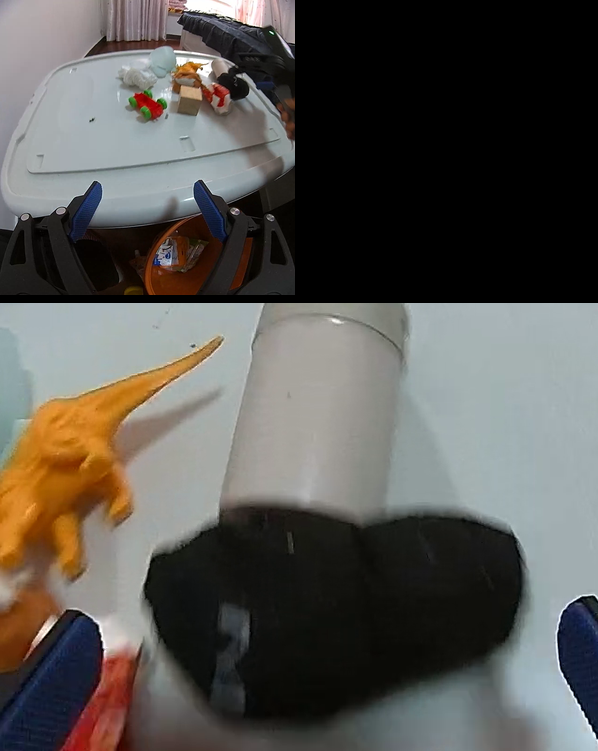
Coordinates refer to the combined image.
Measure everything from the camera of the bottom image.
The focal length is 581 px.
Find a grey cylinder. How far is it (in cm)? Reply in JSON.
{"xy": [317, 404], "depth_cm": 15.4}
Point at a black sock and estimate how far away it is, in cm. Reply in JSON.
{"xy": [335, 619], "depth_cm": 12.3}
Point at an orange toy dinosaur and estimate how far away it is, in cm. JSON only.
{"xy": [53, 470], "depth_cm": 18.2}
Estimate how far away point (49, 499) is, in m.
0.184
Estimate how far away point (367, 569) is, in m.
0.128
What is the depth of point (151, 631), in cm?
17.6
